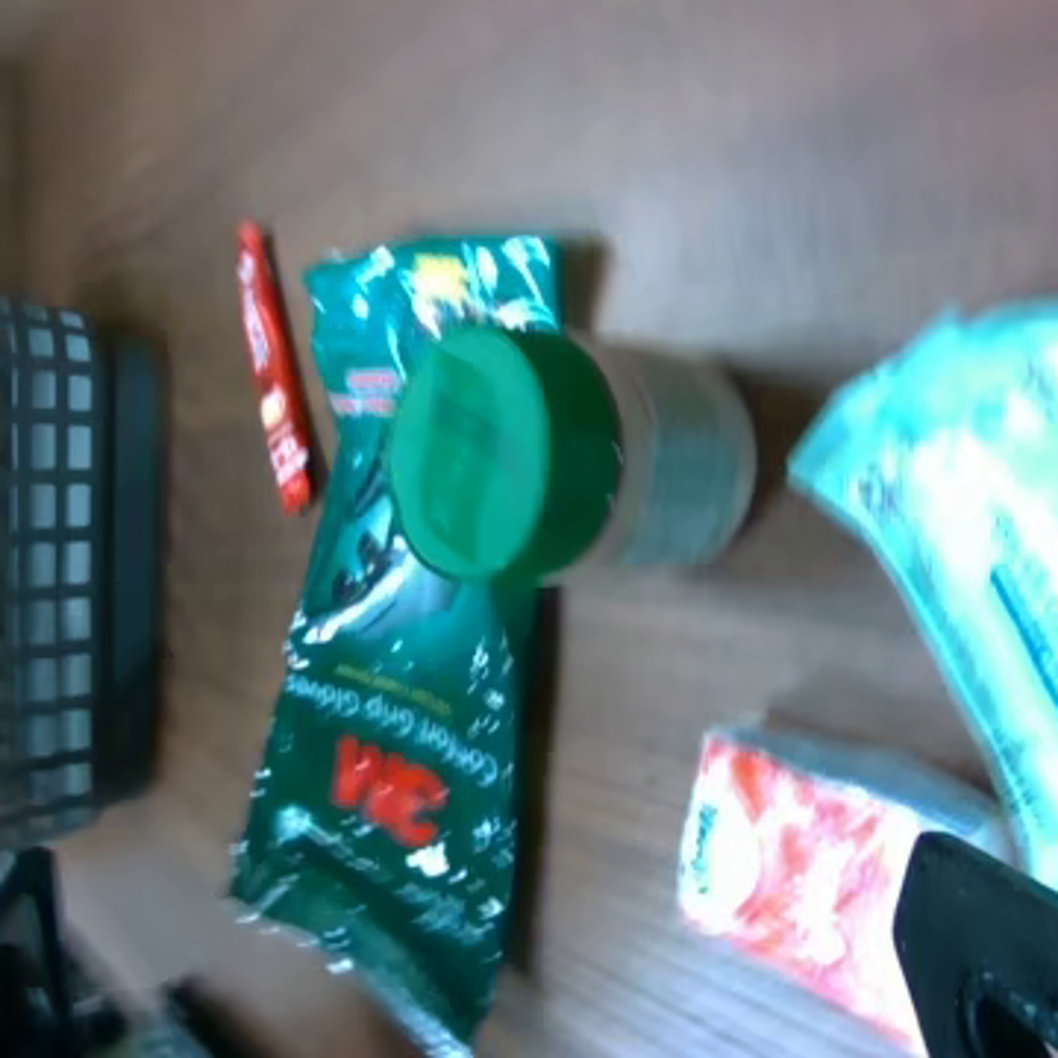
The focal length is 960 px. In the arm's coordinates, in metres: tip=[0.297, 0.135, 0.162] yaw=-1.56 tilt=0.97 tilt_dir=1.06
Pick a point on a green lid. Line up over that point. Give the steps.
Green lid: pixel (504, 427)
Spot straight below the gripper: (1015, 707)
Offset right in the image ≈ -0.093 m
Offset up in the image ≈ 0.056 m
Image right, in the arm's axes = (cos(yaw), sin(yaw)) = (cos(-1.56), sin(-1.56)) = (0.011, -1.000)
Image up, in the arm's axes = (-sin(yaw), cos(yaw)) = (1.000, 0.011)
Move = offset right * image right + offset up * image up = -0.093 * (0.011, -1.000) + 0.056 * (1.000, 0.011) = (0.055, 0.094) m
New position = tip + move = (0.297, 0.135) + (0.055, 0.094) = (0.352, 0.229) m
Distance to move = sqrt(0.055^2 + 0.094^2) = 0.109 m
Already lined up (within 0.02 m)? 0.109 >= 0.02, so no
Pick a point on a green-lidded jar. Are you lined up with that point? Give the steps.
Green-lidded jar: pixel (571, 442)
Spot straight below the gripper: (1015, 707)
Offset right in the image ≈ -0.078 m
Offset up in the image ≈ 0.053 m
Image right, in the arm's axes = (cos(yaw), sin(yaw)) = (cos(-1.56), sin(-1.56)) = (0.011, -1.000)
Image up, in the arm's axes = (-sin(yaw), cos(yaw)) = (1.000, 0.011)
Move = offset right * image right + offset up * image up = -0.078 * (0.011, -1.000) + 0.053 * (1.000, 0.011) = (0.052, 0.079) m
New position = tip + move = (0.297, 0.135) + (0.052, 0.079) = (0.349, 0.214) m
Distance to move = sqrt(0.052^2 + 0.079^2) = 0.095 m
Lined up (within 0.02 m)? 0.095 >= 0.02, so no
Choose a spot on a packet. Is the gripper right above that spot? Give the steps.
Packet: pixel (374, 853)
Spot straight below the gripper: (1015, 707)
Offset right in the image ≈ -0.240 m
Offset up in the image ≈ -0.099 m
Image right, in the arm's axes = (cos(yaw), sin(yaw)) = (cos(-1.56), sin(-1.56)) = (0.011, -1.000)
Image up, in the arm's axes = (-sin(yaw), cos(yaw)) = (1.000, 0.011)
Move = offset right * image right + offset up * image up = -0.240 * (0.011, -1.000) + (-0.099) * (1.000, 0.011) = (-0.102, 0.239) m
New position = tip + move = (0.297, 0.135) + (-0.102, 0.239) = (0.195, 0.374) m
Distance to move = sqrt((-0.102)^2 + 0.239^2) = 0.260 m
Lined up (within 0.02 m)? 0.260 >= 0.02, so no
